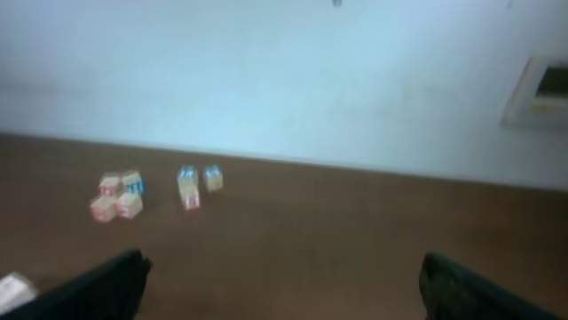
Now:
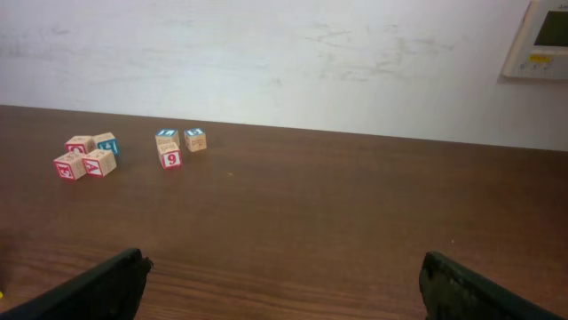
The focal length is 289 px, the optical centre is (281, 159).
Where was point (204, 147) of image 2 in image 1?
[221, 186]
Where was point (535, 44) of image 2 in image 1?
[536, 95]
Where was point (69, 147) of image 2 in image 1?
[102, 189]
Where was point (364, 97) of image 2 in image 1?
[370, 137]
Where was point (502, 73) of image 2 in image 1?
[504, 120]
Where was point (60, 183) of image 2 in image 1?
[96, 226]
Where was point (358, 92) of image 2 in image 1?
[365, 132]
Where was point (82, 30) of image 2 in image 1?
[110, 74]
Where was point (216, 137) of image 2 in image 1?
[233, 173]
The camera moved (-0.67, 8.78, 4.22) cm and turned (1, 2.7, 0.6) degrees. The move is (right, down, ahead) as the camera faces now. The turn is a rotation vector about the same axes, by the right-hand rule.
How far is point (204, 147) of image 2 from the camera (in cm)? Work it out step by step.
Same point in image 1: (221, 186)
Lens distortion: small
With the camera's turn undone = (221, 186) rotated by (-1, -2.7, -0.6) degrees = (207, 192)
Shift in y = 192 − 147 = 45 px
Pixels from centre = 192 − 159 = 33 px
Depth = (focal length × move down − pixels from centre × move ahead) ÷ shift = (289 × 8.78 − 33 × 4.22) ÷ 45 = (2537.42 − 139.26) ÷ 45 = 2398.16 ÷ 45 = 53.3 cm
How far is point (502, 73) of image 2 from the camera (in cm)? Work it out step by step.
Same point in image 1: (504, 120)
Lens distortion: small
With the camera's turn undone = (504, 120) rotated by (-1, -2.7, -0.6) degrees = (482, 124)
Shift in y = 124 − 73 = 51 px
Pixels from centre = 124 − 159 = -35 px
Depth = (focal length × move down − pixels from centre × move ahead) ÷ shift = (289 × 8.78 − (-35) × 4.22) ÷ 51 = (2537.42 − (-147.7)) ÷ 51 = 2685.12 ÷ 51 = 52.6 cm
